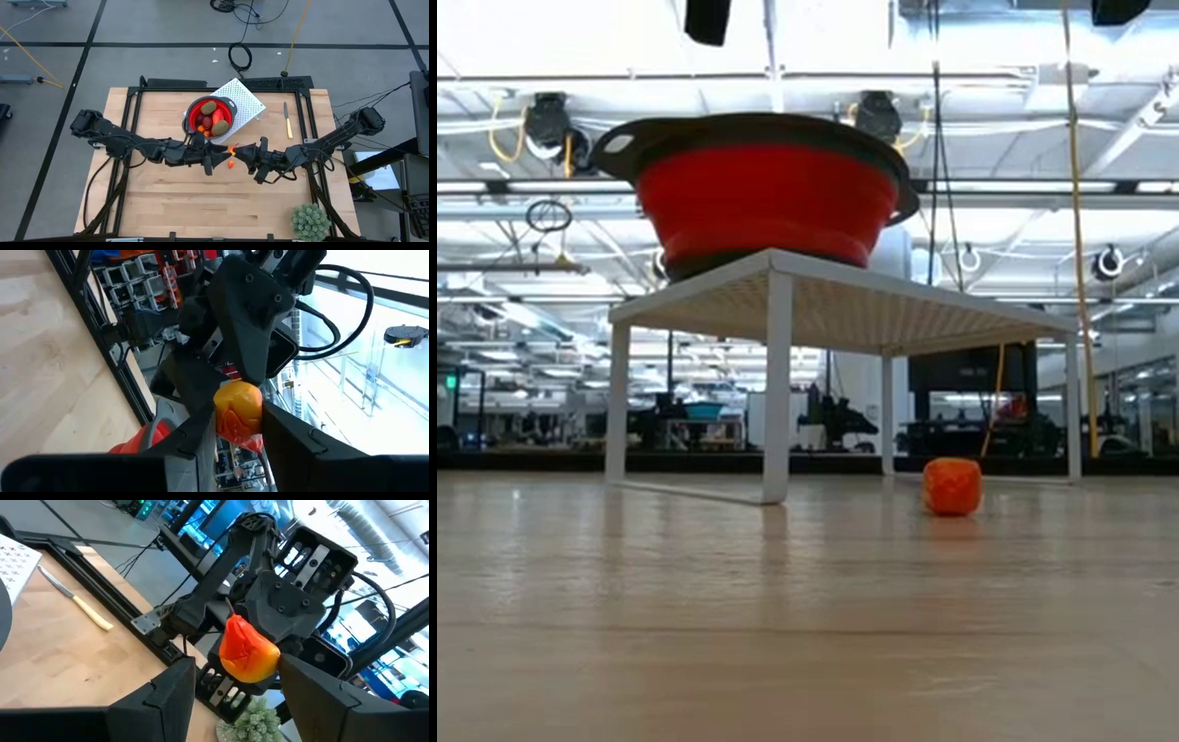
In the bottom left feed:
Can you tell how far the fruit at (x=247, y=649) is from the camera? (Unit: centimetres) ~10.7 centimetres.
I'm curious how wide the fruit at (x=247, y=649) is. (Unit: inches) ~1.2 inches.
